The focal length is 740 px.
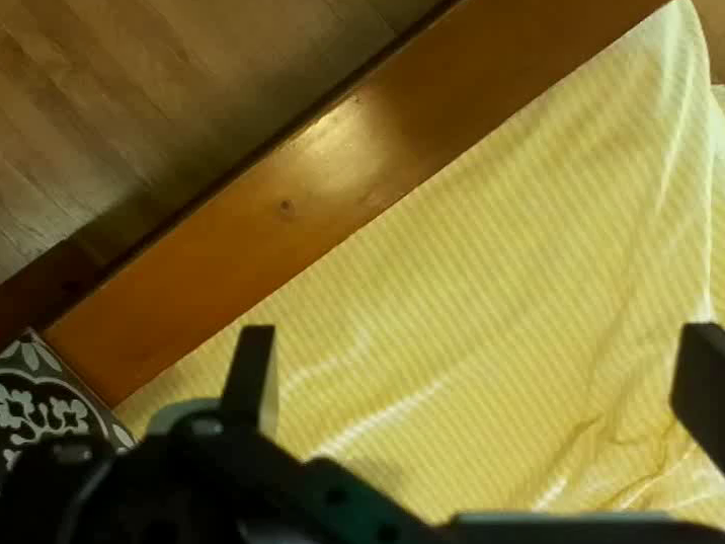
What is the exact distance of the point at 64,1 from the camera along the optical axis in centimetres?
132.1

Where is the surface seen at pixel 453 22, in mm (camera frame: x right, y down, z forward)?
(50, -139, 413)

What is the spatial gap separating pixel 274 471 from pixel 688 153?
0.490 m

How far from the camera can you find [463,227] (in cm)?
53.1

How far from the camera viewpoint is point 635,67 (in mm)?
494

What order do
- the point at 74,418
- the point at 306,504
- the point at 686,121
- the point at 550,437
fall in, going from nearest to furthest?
the point at 306,504
the point at 74,418
the point at 686,121
the point at 550,437

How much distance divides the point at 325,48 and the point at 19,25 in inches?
22.24

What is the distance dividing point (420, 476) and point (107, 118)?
1052 mm

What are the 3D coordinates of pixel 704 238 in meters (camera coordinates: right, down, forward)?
(0.239, -0.024, 0.528)

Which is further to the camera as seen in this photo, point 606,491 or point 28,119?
point 28,119

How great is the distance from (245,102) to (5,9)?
0.465 meters

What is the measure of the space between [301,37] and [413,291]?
900 millimetres

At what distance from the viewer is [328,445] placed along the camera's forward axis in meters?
0.600

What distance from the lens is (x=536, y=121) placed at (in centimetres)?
50.3

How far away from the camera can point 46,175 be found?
4.722ft

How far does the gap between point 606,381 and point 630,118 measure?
19.5cm

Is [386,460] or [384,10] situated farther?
[384,10]

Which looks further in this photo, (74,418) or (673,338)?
(673,338)

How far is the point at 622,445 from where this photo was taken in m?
0.576

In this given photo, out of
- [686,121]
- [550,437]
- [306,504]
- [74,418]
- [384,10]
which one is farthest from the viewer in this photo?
[384,10]

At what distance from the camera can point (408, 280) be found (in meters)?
0.548

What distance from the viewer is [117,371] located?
1.526ft

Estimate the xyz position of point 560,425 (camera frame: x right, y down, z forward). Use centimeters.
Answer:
(15.4, 12.0, 58.6)
